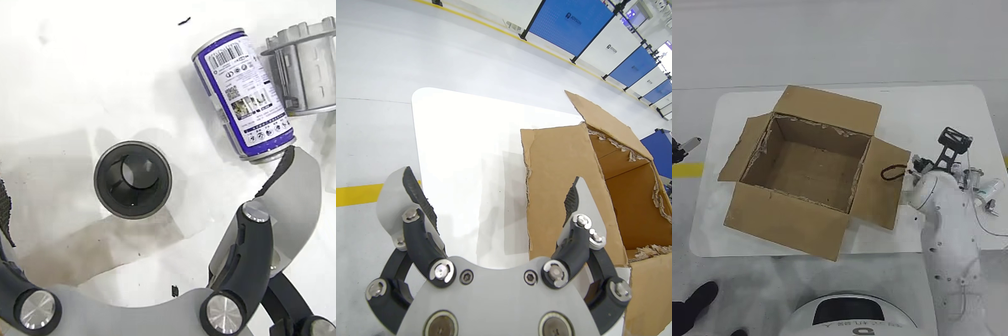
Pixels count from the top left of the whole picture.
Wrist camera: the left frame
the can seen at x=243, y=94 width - 4.4 cm
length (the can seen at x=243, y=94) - 9.3 cm
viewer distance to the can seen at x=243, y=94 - 18.0 cm
